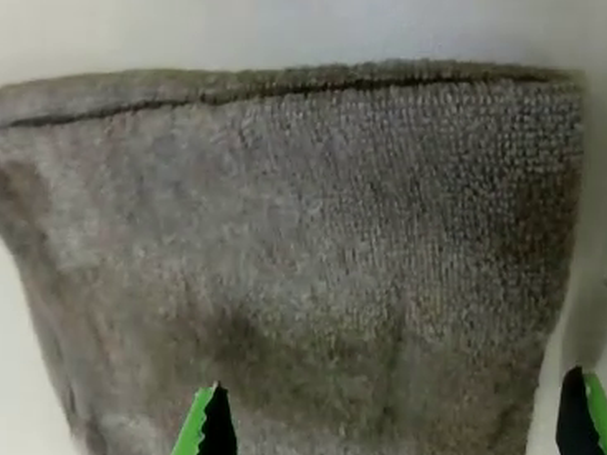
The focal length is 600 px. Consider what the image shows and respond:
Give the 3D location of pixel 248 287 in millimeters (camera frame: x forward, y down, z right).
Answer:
(151, 15, -14)

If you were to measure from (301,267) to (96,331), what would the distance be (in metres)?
0.072

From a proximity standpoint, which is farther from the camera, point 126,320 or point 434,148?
point 126,320

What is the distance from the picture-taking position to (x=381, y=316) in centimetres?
14.1

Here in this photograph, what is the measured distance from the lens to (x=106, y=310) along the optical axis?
16.8cm

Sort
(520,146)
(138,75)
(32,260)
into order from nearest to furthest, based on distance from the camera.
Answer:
(520,146)
(138,75)
(32,260)

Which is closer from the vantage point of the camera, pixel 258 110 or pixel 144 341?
pixel 258 110

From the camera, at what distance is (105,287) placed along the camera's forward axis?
0.164m

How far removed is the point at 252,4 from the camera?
129mm

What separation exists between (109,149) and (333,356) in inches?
2.97

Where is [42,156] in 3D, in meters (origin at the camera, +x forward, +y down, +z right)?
(0.143, -0.018, -0.066)

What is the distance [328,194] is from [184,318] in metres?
0.057

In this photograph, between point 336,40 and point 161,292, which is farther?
point 161,292

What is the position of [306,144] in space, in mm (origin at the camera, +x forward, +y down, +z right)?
(128, -18, 1)

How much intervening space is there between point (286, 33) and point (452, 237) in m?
0.058

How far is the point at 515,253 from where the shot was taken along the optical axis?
126 mm

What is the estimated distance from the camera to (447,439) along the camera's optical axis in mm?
149

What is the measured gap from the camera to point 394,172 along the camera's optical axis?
0.126 metres

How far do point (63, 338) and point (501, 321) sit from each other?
13.1 centimetres

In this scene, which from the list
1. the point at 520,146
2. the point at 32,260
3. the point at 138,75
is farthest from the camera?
the point at 32,260

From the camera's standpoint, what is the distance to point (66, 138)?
0.460 ft

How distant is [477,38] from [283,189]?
0.054m

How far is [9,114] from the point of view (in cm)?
15.0
